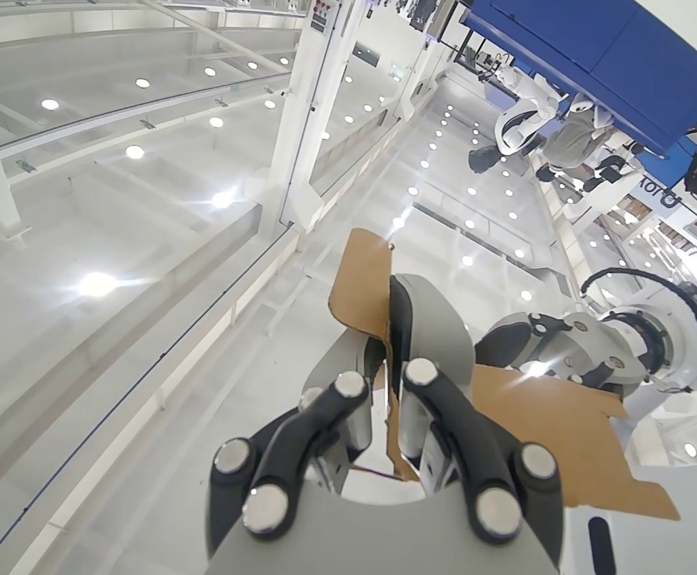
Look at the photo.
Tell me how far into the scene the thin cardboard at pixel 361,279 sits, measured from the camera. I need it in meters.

~0.13 m

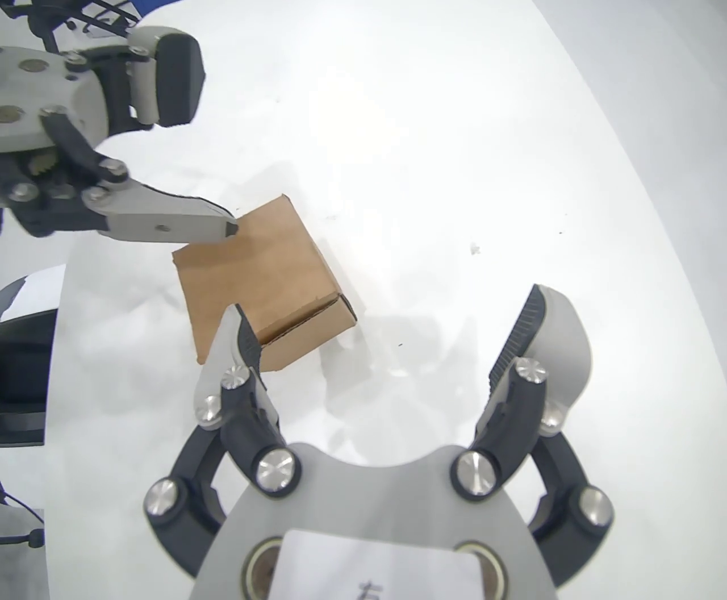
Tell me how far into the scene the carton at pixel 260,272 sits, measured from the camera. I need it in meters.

~0.15 m

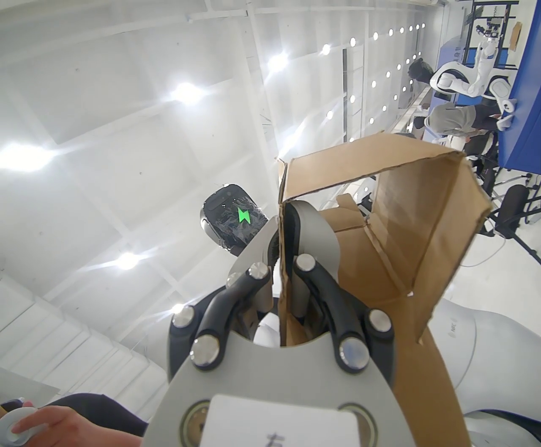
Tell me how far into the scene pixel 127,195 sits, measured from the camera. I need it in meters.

~2.73 m

